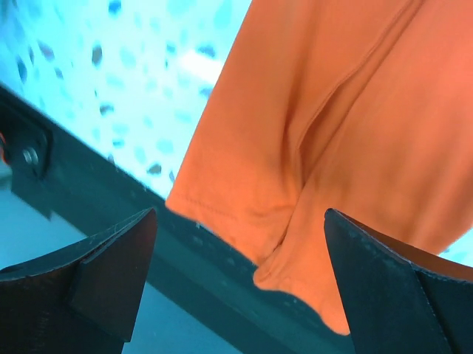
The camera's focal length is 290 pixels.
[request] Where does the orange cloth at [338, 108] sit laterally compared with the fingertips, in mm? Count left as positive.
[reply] -68
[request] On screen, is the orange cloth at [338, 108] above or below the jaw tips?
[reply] Above
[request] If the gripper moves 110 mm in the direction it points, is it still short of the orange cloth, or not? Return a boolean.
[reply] False
